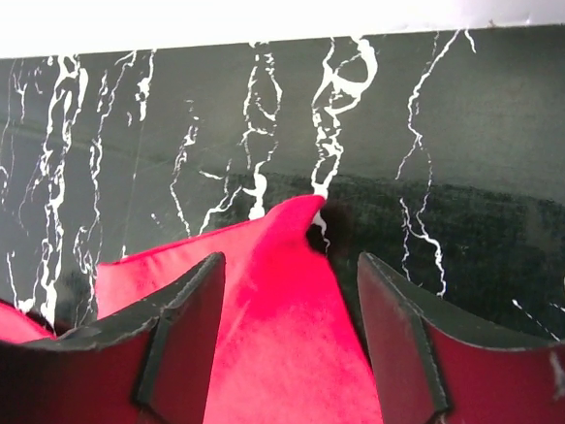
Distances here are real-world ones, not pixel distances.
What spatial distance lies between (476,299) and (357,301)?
4.8cm

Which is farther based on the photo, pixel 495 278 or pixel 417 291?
pixel 495 278

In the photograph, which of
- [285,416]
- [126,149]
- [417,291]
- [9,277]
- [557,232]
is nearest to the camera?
[417,291]

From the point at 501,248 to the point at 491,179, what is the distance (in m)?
0.03

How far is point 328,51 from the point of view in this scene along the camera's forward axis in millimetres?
179

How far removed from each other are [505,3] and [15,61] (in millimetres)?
352

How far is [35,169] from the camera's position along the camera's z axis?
292 mm

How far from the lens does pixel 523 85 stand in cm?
13.9

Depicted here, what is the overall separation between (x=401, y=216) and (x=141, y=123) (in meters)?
0.17

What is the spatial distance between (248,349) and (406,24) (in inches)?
6.54

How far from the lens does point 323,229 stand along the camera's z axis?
0.17 m

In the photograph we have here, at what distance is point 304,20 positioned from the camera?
0.18 meters

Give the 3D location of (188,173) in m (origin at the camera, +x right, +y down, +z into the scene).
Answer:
(-0.053, -0.022, 0.217)

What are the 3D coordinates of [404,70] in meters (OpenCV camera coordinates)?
(0.053, -0.061, 0.161)

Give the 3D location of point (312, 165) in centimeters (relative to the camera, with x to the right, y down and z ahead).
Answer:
(1.4, -2.2, 18.0)

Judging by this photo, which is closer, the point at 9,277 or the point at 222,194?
the point at 222,194

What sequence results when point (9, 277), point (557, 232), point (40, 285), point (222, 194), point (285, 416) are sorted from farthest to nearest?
point (9, 277), point (40, 285), point (222, 194), point (285, 416), point (557, 232)

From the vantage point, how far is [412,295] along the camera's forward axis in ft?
0.32

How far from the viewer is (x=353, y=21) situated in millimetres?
169

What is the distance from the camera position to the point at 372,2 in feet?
0.52

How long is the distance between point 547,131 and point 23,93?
1.158 ft

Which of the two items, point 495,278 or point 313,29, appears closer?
point 495,278

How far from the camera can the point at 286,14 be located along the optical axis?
182 millimetres
